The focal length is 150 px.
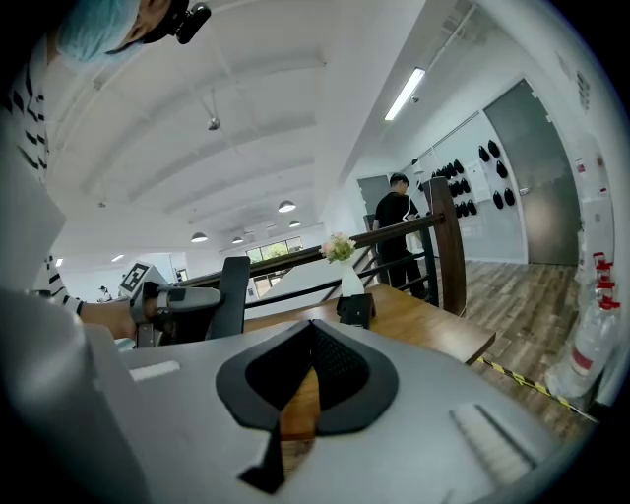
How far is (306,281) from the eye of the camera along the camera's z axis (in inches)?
90.21

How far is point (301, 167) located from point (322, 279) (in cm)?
383.1

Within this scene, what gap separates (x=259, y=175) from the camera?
14.006 ft

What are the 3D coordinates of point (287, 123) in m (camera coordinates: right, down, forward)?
(-0.540, -2.834, 2.760)

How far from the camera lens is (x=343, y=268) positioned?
0.670 m

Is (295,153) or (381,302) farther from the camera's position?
(295,153)

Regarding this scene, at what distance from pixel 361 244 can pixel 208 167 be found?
4327 millimetres

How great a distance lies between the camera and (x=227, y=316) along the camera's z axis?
7.29 inches

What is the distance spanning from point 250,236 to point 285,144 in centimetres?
436.0

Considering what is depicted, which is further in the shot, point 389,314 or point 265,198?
point 265,198

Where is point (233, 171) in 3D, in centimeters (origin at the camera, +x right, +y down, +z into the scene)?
(-222.8, -220.2, 369.4)

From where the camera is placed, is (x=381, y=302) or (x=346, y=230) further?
(x=346, y=230)

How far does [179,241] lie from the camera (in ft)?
15.975

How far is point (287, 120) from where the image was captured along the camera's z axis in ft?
8.794

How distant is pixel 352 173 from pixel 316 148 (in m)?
1.276

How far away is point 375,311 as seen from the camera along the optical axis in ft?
1.599

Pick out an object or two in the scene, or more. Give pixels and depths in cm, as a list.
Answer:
- handset [233,293]: 20.5 cm

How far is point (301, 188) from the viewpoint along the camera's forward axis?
18.220 ft
